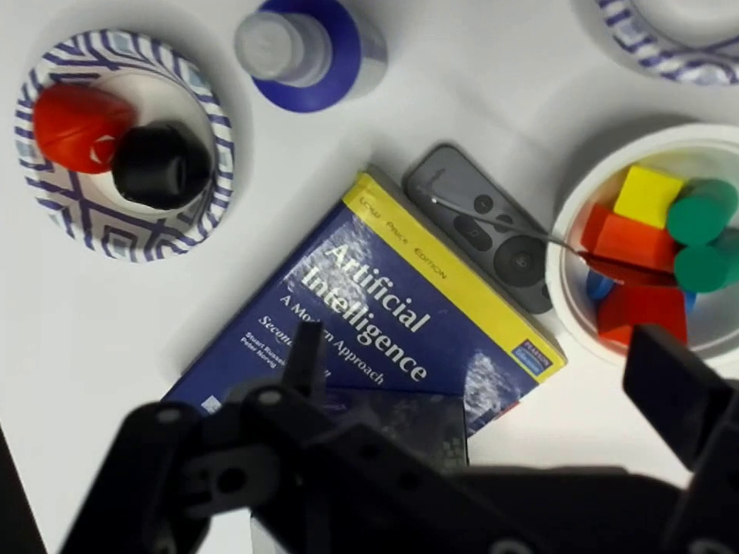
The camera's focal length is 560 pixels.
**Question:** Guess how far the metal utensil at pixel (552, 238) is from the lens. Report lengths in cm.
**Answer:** 33.2 centimetres

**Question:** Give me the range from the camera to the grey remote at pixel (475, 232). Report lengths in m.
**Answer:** 0.393 metres

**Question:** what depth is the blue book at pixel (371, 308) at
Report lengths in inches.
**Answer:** 15.0 inches

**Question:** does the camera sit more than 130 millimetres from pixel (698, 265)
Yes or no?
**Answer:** Yes

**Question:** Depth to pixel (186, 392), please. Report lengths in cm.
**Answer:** 42.2 centimetres

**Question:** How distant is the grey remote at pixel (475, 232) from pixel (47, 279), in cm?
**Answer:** 33.9 centimetres

